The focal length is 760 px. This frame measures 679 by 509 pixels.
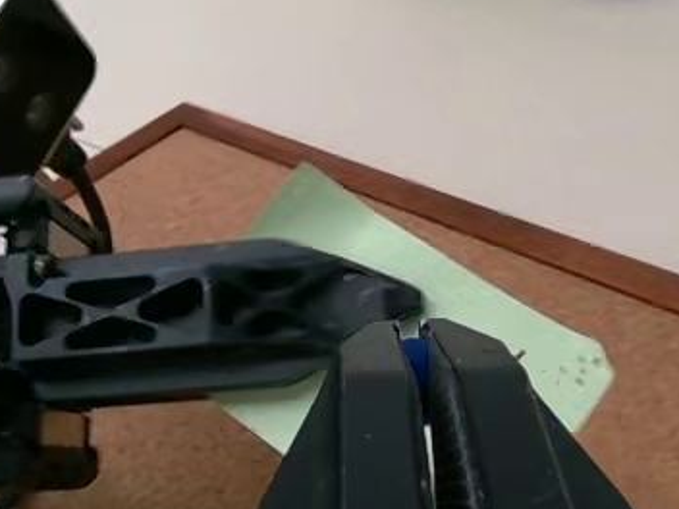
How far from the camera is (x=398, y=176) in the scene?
1.277 feet

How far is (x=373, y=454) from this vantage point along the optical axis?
68 mm

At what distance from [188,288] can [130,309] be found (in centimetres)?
1.2

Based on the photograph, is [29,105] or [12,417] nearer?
[12,417]

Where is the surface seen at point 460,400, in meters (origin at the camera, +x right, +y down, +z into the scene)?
(0.012, 0.015, 0.075)

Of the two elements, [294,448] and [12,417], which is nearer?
[294,448]

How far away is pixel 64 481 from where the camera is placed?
6.20 inches

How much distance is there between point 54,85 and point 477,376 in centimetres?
15.3

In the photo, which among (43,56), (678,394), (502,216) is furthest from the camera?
(502,216)

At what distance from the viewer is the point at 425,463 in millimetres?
68

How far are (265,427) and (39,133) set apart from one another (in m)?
0.100

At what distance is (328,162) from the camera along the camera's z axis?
0.408 metres

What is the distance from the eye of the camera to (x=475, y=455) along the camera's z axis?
0.068m

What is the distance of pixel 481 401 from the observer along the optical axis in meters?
0.075

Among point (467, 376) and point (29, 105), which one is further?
point (29, 105)

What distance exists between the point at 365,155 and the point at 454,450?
371 mm

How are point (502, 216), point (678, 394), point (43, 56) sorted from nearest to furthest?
point (43, 56) → point (678, 394) → point (502, 216)

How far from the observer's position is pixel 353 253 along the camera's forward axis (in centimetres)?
16.3

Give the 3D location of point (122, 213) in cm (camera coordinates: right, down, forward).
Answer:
(-11.5, -2.2, 39.8)

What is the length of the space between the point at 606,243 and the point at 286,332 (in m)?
0.235

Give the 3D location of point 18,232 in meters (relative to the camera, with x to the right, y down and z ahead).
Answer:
(-0.066, -0.005, 0.154)

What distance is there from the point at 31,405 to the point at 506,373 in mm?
106

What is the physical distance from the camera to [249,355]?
0.148 meters
